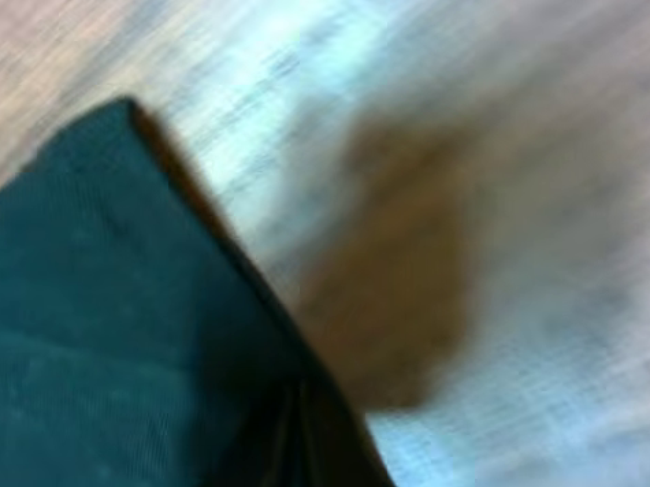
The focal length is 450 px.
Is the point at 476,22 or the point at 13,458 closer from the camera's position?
the point at 476,22

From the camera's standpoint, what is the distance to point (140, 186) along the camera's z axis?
0.092 metres

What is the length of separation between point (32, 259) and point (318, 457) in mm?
80

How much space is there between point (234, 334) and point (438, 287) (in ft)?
0.145

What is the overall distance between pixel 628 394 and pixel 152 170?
10.5 cm

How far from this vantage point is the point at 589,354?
89mm

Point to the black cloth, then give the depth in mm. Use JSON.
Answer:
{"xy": [40, 326], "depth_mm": 102}

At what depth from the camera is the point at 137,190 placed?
92 mm

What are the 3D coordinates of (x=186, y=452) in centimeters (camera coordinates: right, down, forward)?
(-3.3, 5.0, 10.5)

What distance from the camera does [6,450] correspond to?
0.369ft

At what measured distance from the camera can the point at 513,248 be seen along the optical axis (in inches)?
3.43

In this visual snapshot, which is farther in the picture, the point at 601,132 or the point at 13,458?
the point at 13,458

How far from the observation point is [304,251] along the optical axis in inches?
3.63

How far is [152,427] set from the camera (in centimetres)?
10.4

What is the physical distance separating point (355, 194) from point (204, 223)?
0.032 m

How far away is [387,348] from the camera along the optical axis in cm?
9.4

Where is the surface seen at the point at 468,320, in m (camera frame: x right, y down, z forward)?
(0.029, 0.015, 0.091)
